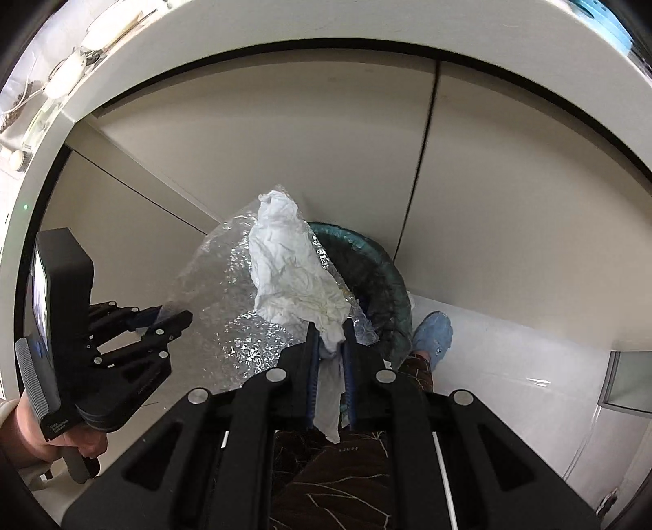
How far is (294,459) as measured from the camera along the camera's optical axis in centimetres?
36.4

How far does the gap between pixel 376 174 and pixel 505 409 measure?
938 millimetres

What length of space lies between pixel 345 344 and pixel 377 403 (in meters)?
0.036

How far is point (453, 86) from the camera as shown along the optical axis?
0.281 feet

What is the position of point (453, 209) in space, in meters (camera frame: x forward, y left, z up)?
(0.194, -0.104, 0.048)

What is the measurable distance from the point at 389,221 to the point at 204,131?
8.37 inches

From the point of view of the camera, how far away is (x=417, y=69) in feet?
0.278

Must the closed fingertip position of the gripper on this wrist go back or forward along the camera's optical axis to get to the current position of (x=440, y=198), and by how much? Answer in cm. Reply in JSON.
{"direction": "forward", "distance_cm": 5.8}

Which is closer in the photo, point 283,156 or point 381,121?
point 381,121

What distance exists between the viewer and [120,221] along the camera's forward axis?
0.301m

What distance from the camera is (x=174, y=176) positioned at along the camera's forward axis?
1.069 ft

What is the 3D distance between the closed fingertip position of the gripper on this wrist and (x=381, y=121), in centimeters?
12.5

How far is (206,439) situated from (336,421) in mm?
78

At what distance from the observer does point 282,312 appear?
0.399 ft

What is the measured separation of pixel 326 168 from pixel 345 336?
150mm

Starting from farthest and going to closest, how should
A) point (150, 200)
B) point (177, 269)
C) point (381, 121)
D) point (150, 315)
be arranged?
point (177, 269) → point (150, 200) → point (150, 315) → point (381, 121)

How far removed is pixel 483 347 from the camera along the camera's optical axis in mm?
700

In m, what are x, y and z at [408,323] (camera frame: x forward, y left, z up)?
(0.313, -0.100, -0.075)

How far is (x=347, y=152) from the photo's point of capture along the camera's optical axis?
172 millimetres

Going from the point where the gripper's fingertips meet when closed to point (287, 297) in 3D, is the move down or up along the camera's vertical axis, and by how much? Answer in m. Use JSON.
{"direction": "up", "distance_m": 0.021}

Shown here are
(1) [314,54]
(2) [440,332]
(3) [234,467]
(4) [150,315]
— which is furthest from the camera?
(2) [440,332]

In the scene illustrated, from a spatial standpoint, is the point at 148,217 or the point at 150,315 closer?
the point at 150,315

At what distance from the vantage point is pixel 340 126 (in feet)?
0.480

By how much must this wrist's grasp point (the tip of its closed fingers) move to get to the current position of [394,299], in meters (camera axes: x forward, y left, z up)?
(0.207, -0.085, -0.009)

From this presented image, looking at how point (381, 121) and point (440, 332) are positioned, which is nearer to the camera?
point (381, 121)

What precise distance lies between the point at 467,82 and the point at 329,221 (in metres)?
0.260

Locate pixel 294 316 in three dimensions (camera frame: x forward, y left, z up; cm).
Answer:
(11.8, 1.8, -2.4)
